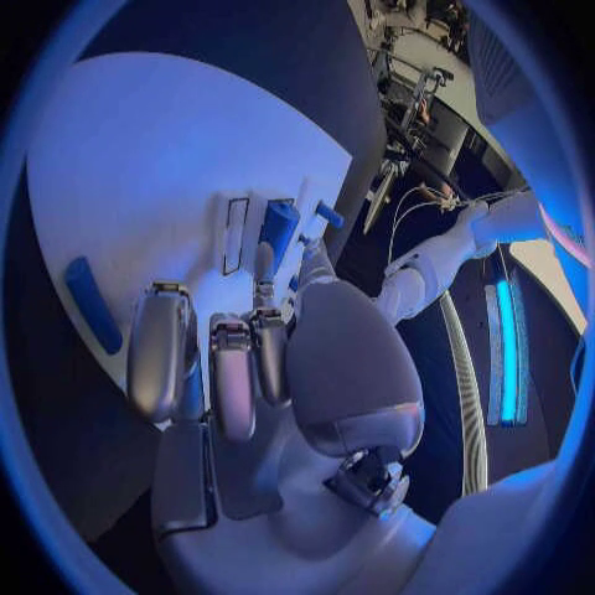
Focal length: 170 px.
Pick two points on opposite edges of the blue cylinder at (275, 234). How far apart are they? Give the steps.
Real size ≈ 2.5 cm
Endpoints: (261, 230), (289, 239)
Size in pixels = √((289 - 261)² + (239 - 230)²) = 29 px
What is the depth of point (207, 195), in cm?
9.5
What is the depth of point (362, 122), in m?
0.230
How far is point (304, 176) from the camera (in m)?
0.179
